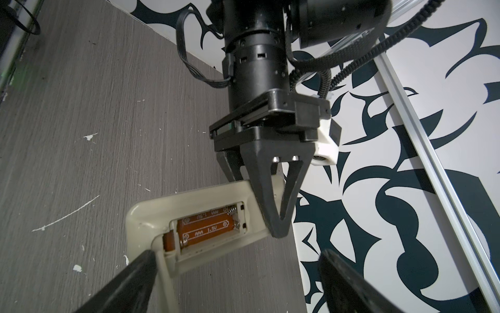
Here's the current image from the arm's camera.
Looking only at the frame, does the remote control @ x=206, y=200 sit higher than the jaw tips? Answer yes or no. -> yes
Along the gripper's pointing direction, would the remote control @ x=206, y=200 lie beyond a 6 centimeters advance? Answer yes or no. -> no
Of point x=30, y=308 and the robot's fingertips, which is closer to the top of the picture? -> the robot's fingertips
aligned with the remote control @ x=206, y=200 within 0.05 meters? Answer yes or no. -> yes
